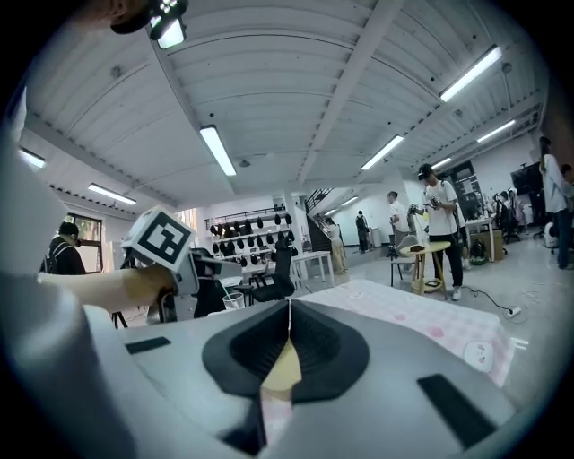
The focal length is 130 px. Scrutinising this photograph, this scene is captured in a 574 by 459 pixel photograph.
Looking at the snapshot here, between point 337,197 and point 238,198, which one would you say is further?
point 337,197

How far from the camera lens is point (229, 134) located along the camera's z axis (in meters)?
1.830

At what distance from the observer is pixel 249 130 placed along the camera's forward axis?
73.08 inches

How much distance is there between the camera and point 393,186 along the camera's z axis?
3898 mm

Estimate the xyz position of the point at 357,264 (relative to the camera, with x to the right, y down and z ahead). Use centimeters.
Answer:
(222.2, 107.0, 408.1)

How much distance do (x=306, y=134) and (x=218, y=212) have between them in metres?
4.437

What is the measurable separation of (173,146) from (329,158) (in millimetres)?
3295

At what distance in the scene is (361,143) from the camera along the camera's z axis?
2560 mm

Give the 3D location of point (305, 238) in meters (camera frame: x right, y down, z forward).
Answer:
(0.665, 0.281, 5.454)

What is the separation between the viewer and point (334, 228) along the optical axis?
3.643 metres

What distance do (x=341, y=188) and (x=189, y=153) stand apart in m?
4.631

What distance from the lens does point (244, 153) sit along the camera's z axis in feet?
7.890

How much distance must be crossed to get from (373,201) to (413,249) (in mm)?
4084

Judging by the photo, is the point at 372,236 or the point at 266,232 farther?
the point at 372,236

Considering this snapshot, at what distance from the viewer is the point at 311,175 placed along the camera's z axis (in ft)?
12.651

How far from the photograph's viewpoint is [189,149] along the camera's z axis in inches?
71.64

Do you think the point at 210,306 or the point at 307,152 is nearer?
the point at 210,306

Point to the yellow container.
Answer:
(281, 373)
